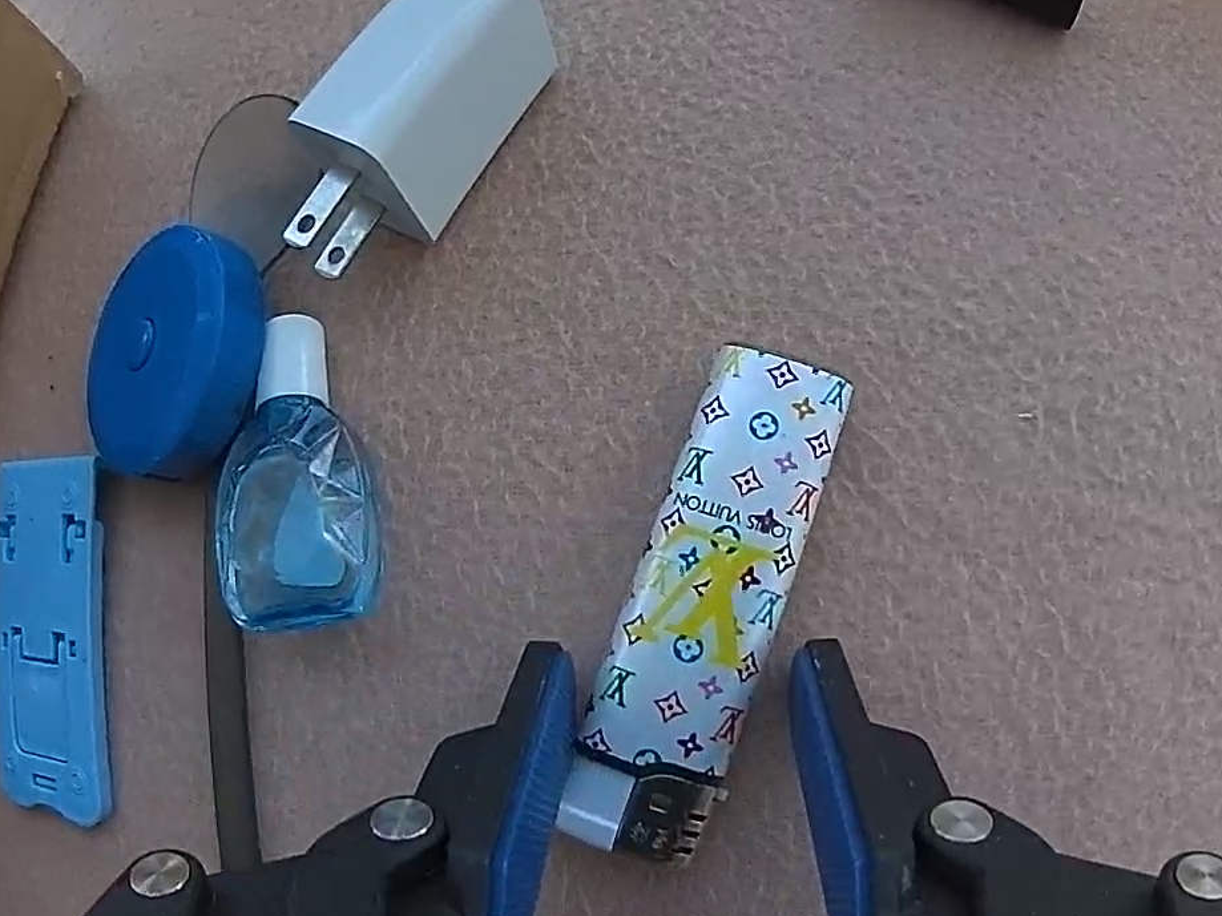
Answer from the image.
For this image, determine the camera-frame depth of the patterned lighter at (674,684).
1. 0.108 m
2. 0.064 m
1
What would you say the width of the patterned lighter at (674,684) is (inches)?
0.8 in
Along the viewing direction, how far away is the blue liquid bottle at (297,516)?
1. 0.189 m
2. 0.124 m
2
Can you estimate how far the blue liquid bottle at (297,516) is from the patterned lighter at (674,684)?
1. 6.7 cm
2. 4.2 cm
1
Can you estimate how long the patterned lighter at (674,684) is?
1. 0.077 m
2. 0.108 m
1
